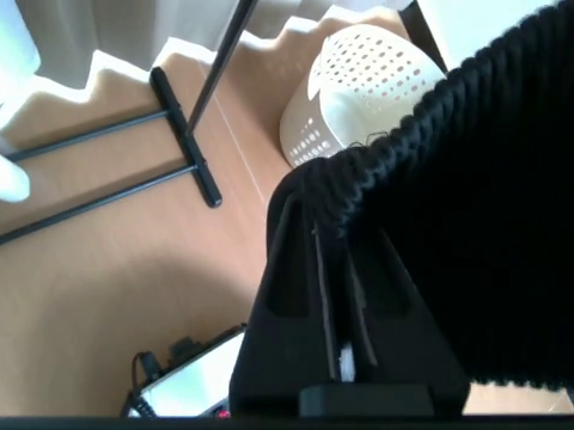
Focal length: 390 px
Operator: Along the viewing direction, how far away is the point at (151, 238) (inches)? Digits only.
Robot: 38.0
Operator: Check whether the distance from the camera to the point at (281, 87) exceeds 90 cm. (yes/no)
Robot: Yes
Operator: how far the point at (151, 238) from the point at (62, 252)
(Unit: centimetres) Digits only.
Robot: 19.3
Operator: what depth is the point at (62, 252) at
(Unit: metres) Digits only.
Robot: 0.894
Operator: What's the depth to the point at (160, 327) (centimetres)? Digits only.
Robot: 92.8
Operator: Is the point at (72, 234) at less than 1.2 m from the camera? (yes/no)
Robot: Yes
